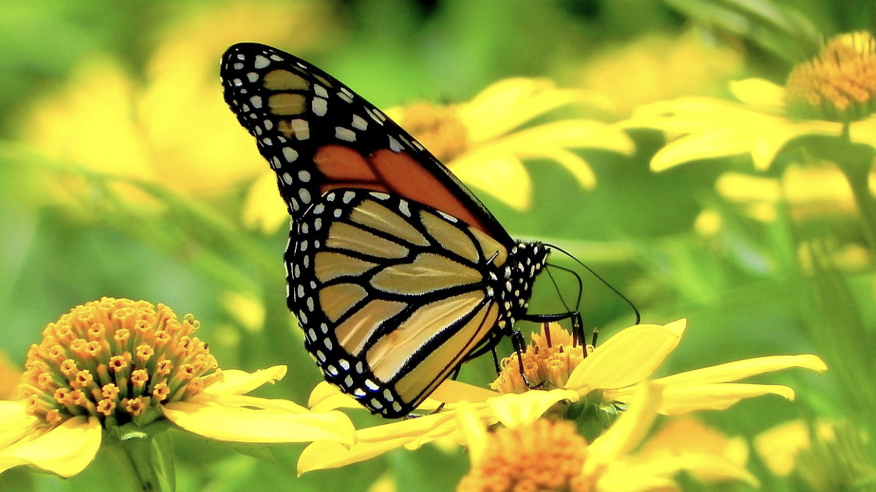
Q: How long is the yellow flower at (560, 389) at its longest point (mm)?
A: 76 millimetres.
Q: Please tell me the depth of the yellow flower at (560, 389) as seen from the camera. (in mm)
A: 260 millimetres.
